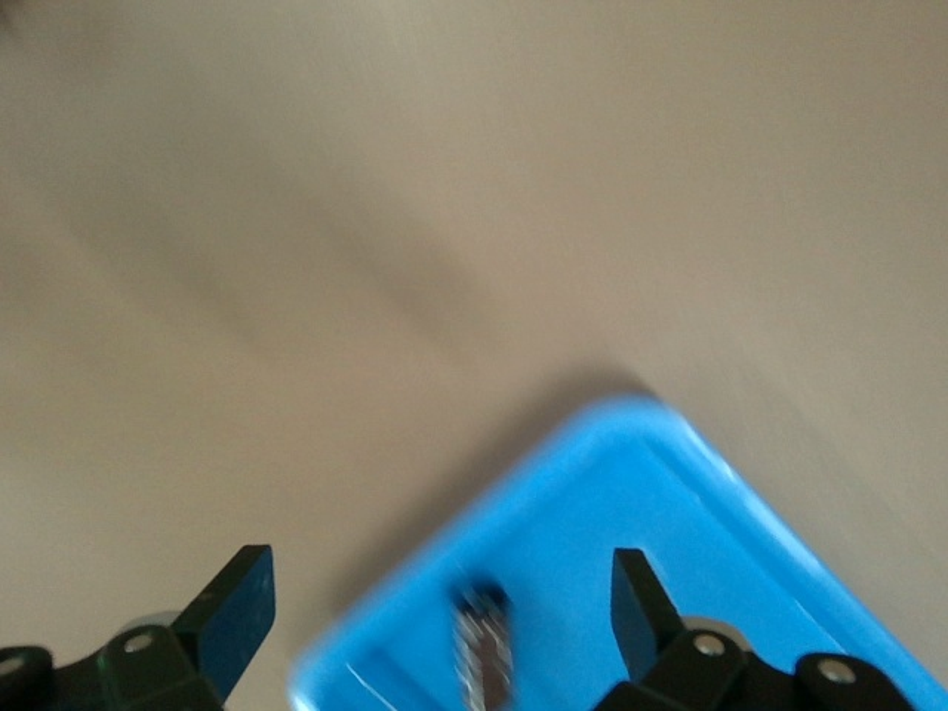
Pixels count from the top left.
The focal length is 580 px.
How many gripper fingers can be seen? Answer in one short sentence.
There are two gripper fingers in view.

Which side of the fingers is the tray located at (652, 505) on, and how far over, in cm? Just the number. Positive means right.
9.9

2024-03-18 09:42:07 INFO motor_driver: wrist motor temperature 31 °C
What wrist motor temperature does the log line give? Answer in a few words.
31 °C

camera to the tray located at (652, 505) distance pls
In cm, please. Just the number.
29.3

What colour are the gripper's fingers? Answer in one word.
Black

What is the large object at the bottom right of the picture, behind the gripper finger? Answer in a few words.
A shallow blue tray

